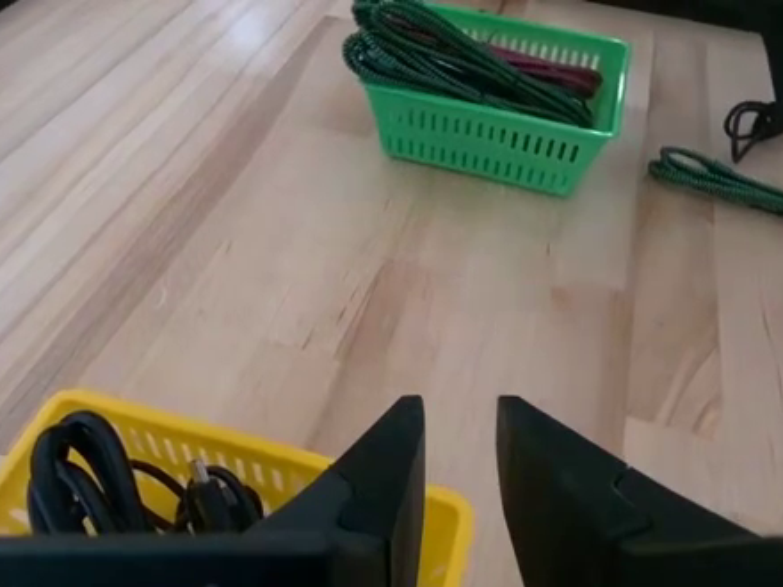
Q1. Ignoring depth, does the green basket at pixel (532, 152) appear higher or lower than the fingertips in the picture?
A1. The green basket at pixel (532, 152) is higher in the picture.

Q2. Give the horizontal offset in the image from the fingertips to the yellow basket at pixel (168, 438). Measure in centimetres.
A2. 9.6 centimetres to the left or so.

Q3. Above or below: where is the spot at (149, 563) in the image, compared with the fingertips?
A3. The spot at (149, 563) appears below the fingertips in the image.

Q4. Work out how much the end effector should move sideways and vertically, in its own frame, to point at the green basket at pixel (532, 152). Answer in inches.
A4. You'd move 2.4 inches to the right and 1.4 inches up.

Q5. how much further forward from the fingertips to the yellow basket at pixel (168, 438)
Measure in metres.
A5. About 0.079 metres along the axis.

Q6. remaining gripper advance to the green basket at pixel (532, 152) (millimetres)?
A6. 259 millimetres along the approach axis.

